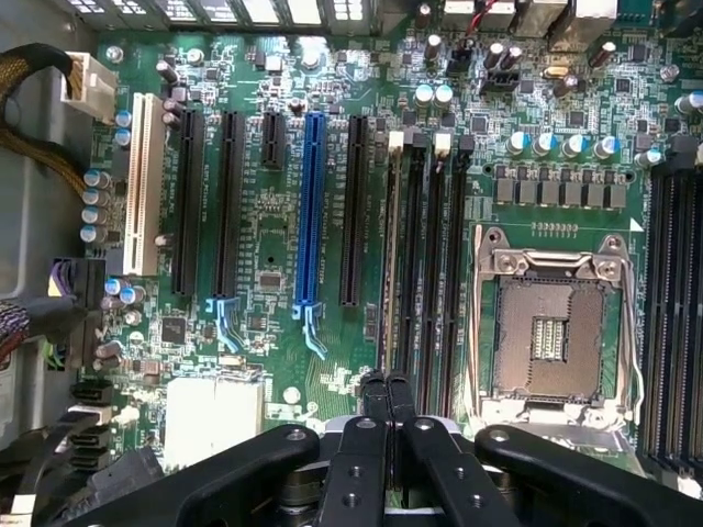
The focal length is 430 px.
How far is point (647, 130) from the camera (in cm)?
20.3
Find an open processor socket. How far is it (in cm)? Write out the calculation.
Pixel: (549, 329)
Opposite edges: (553, 423), (561, 251)
Size in the image = √((561 - 553)² + (423 - 251)²) = 172 px
Physical size ≈ 8.0 cm
Depth = focal length × physical size / size in the image = 430 × 8.0 / 172 = 20.0 cm
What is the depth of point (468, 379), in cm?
20.4
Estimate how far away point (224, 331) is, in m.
0.202
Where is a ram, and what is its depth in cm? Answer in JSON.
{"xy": [389, 253], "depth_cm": 19.9}
